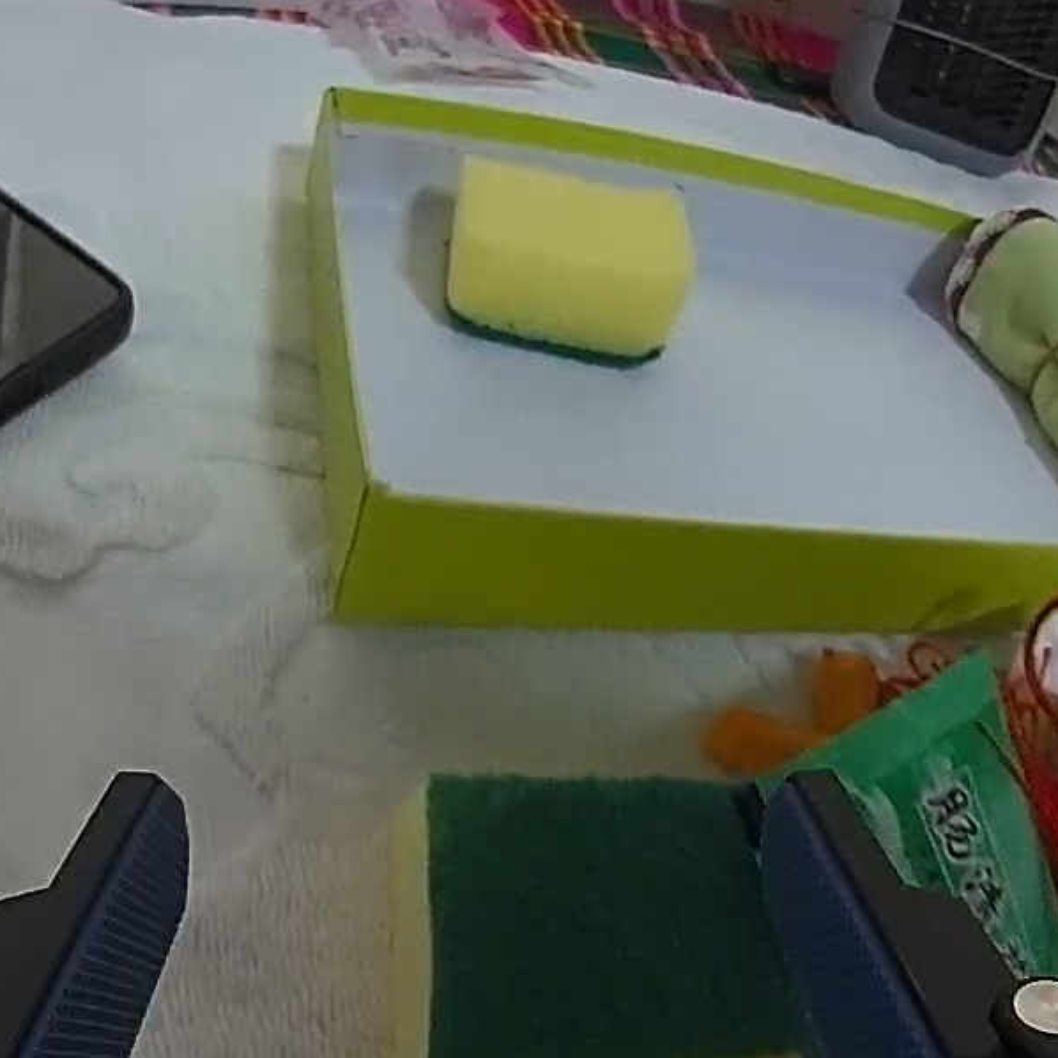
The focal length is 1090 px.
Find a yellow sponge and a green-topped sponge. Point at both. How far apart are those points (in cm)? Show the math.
Yellow sponge: at (575, 266), depth ≈ 24.8 cm
Green-topped sponge: at (584, 954), depth ≈ 14.0 cm
Offset across the image ≈ 11.7 cm
Depth offset = 24.8 − 14.0 = 10.8 cm
Straight-line distance = √(offset across the image² + depth offset²) = √(11.7² + 10.8²) = 15.9 cm
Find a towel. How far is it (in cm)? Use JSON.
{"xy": [1027, 291], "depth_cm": 30.3}
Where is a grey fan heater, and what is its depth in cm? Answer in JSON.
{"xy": [968, 11], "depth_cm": 42.9}
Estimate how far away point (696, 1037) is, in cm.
13.5
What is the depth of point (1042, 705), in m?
0.195
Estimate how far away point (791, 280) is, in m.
0.326
